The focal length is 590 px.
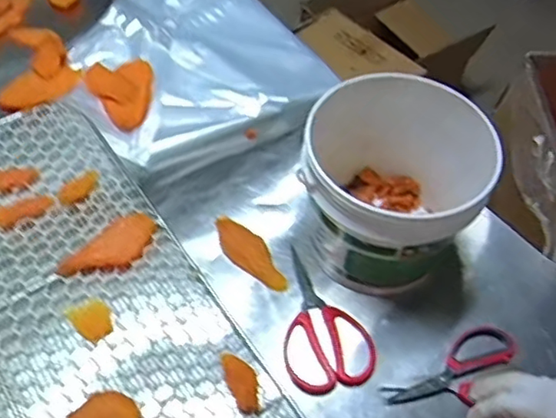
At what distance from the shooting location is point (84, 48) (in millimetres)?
907

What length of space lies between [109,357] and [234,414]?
0.494 ft

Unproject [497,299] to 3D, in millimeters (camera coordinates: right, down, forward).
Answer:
(258, 106, 692)

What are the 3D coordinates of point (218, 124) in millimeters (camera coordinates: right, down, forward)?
(-83, -118, 818)

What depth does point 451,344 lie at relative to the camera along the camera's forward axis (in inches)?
25.79

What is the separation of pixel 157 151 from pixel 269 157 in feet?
0.504

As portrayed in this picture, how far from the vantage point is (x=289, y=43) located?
36.12 inches

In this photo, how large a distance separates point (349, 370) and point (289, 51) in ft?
1.655

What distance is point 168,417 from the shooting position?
1.979ft

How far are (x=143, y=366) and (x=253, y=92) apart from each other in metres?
0.416

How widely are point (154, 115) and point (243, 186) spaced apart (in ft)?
0.581

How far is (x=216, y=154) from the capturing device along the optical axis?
2.638 feet

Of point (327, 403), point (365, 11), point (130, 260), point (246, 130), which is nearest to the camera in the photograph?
point (327, 403)

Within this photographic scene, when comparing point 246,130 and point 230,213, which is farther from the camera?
point 246,130

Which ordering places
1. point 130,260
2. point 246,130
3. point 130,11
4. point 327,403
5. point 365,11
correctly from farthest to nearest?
point 365,11, point 130,11, point 246,130, point 130,260, point 327,403

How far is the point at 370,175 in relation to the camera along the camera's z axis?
2.491 feet

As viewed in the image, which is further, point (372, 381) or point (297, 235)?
point (297, 235)

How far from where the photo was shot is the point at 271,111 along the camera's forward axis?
33.01 inches

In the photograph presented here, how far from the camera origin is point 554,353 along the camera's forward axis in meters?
0.656

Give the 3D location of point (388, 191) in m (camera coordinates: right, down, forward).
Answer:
(0.143, -0.022, 0.756)

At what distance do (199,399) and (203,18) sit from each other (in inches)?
23.83

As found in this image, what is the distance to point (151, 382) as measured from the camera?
62.6cm

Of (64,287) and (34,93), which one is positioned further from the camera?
(34,93)
